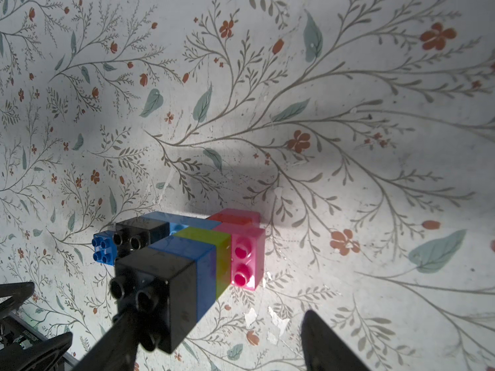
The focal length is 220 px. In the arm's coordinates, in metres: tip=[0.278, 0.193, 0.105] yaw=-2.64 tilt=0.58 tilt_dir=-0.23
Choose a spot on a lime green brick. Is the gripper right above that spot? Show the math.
Lime green brick: pixel (216, 238)
Going straight down, the gripper lands at: (257, 278)
Offset right in the image ≈ -0.021 m
Offset up in the image ≈ 0.024 m
Image right, in the arm's axes = (cos(yaw), sin(yaw)) = (cos(-2.64), sin(-2.64)) = (-0.877, -0.481)
Image up, in the arm's axes = (-sin(yaw), cos(yaw)) = (0.481, -0.877)
Move = offset right × image right + offset up × image up = -0.021 × (-0.877, -0.481) + 0.024 × (0.481, -0.877) = (0.030, -0.011) m
Target = tip + move = (0.278, 0.193) + (0.030, -0.011) = (0.308, 0.182) m
Distance to move = √(0.030² + (-0.011)²) = 0.032 m
Lined up (within 0.02 m)? 0.032 ≥ 0.02, so no
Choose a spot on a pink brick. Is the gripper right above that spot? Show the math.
Pink brick: pixel (247, 236)
Going straight down, the gripper lands at: (257, 278)
Offset right in the image ≈ -0.006 m
Offset up in the image ≈ 0.024 m
Image right, in the arm's axes = (cos(yaw), sin(yaw)) = (cos(-2.64), sin(-2.64)) = (-0.877, -0.481)
Image up, in the arm's axes = (-sin(yaw), cos(yaw)) = (0.481, -0.877)
Move = offset right × image right + offset up × image up = -0.006 × (-0.877, -0.481) + 0.024 × (0.481, -0.877) = (0.017, -0.018) m
Target = tip + move = (0.278, 0.193) + (0.017, -0.018) = (0.295, 0.175) m
Distance to move = √(0.017² + (-0.018)²) = 0.025 m
Lined up (within 0.02 m)? 0.025 ≥ 0.02, so no
